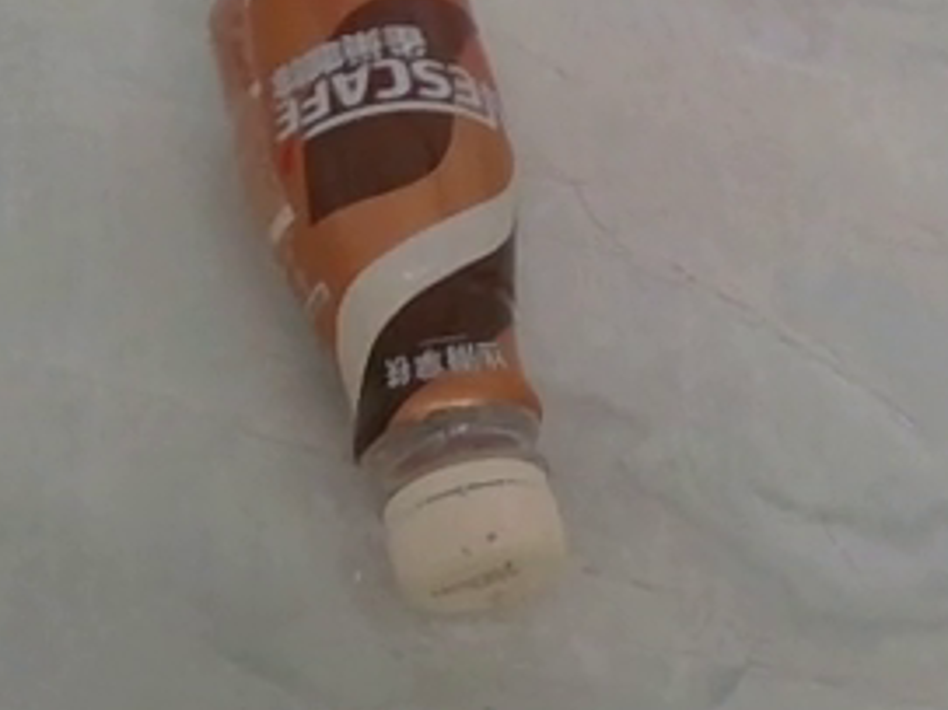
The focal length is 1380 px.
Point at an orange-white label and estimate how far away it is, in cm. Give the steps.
Location: (369, 124)
Opposite edges: (245, 184), (502, 117)
Apparent size = sqrt((502 - 245)^2 + (184 - 117)^2) = 266 px
Actual size ≈ 5.5 cm
Depth = focal length * actual size / apparent size = 1380 * 5.5 / 266 = 28.5 cm
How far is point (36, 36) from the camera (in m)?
0.352
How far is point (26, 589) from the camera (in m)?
0.255
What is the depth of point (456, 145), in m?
0.270
